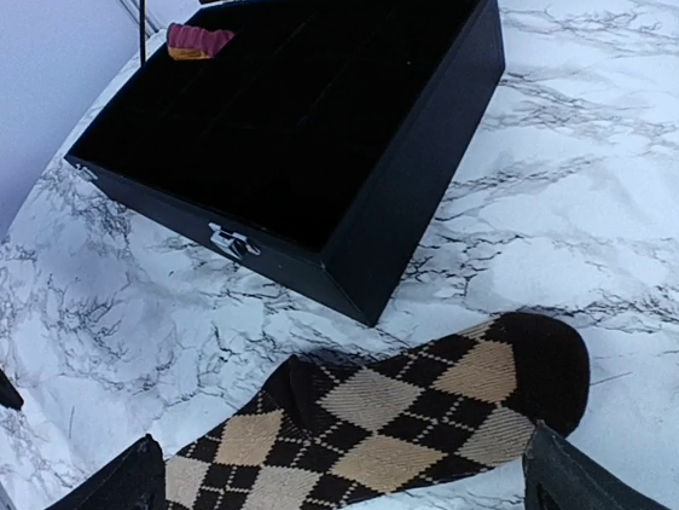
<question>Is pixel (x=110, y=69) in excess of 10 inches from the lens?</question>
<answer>Yep.</answer>
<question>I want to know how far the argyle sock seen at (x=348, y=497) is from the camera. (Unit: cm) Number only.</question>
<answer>19.1</answer>
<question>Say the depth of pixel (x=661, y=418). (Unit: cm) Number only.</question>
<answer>15.4</answer>
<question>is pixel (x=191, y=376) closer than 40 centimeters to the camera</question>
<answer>Yep.</answer>
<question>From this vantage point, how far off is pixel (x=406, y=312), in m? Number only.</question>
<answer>0.236</answer>
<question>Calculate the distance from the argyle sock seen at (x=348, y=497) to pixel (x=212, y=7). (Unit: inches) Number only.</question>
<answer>19.6</answer>
